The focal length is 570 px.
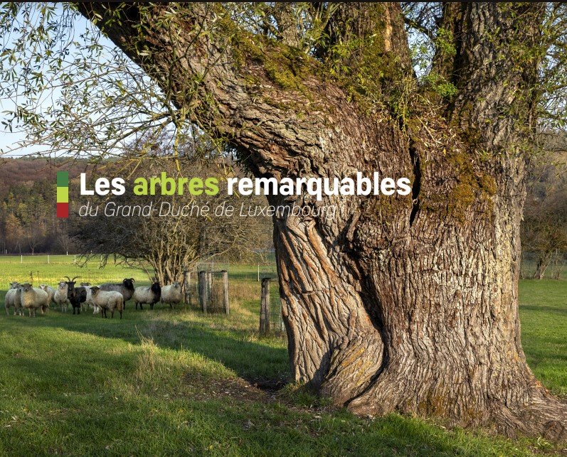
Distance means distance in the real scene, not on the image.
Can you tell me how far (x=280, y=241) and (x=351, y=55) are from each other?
2746mm

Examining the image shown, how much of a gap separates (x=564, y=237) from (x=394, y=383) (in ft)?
134

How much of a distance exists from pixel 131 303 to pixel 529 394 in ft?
79.2

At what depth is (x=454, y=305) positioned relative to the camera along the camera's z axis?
7.28m

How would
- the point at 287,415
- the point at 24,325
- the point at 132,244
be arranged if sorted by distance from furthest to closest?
1. the point at 132,244
2. the point at 24,325
3. the point at 287,415

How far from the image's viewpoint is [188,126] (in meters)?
6.76

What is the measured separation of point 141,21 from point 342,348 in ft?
15.9

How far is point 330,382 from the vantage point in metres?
7.67

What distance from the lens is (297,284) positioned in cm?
795

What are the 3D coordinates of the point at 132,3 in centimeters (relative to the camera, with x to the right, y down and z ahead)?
(-167, -250, 627)

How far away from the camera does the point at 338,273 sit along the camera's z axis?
776 centimetres

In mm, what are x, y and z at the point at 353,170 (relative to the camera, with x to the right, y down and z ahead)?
(908, -750, 7359)

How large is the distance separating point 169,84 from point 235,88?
0.78 metres

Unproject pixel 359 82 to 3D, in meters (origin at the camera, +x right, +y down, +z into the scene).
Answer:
(1.02, -1.95, 7.57)

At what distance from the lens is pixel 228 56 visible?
6.77 metres

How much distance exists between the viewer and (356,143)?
7355 mm

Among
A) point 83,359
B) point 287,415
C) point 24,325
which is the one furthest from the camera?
point 24,325

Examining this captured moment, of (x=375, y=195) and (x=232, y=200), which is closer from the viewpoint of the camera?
(x=375, y=195)

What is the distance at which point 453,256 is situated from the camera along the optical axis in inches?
287

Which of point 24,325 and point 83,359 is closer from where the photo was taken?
point 83,359

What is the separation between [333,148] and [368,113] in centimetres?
71

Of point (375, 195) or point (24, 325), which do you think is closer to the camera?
point (375, 195)

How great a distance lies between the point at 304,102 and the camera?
7.07 m
